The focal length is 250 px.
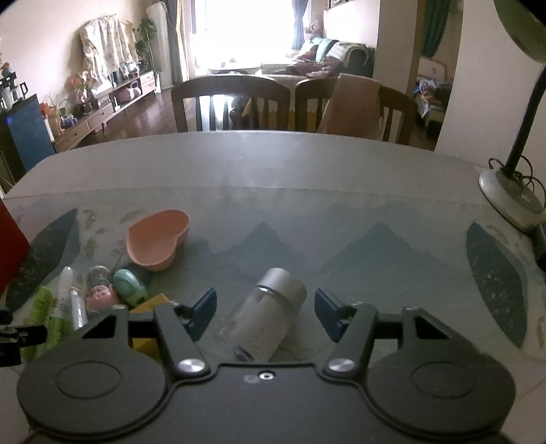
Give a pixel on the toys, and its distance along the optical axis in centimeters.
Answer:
(130, 287), 18.4 centimeters

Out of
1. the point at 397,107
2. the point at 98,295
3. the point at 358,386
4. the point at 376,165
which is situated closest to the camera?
the point at 358,386

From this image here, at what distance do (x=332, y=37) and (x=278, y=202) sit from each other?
140.03 inches

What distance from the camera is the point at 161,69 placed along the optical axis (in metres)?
3.514

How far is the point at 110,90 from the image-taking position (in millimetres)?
2441

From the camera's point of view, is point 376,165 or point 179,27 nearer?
point 376,165

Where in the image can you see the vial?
(264, 319)

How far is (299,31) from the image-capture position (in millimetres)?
3289

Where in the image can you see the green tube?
[41,307]

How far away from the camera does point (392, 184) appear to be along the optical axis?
337 millimetres

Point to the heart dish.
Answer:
(156,239)

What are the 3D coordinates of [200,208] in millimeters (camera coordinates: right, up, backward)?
(-81, 32, -300)

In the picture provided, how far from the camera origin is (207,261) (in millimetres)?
245

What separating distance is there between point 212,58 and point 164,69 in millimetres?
877

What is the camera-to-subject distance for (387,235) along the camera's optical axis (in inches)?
10.46

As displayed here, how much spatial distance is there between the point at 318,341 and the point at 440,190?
318mm

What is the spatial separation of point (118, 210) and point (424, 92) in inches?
137.48

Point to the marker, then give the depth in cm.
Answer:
(67, 290), 19.5 cm

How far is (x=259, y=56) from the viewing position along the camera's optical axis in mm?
3476

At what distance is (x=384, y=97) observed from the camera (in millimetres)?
736

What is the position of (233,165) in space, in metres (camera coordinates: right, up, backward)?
(-0.051, 0.105, -0.369)

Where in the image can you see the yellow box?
(150, 304)

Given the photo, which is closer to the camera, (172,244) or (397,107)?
(172,244)
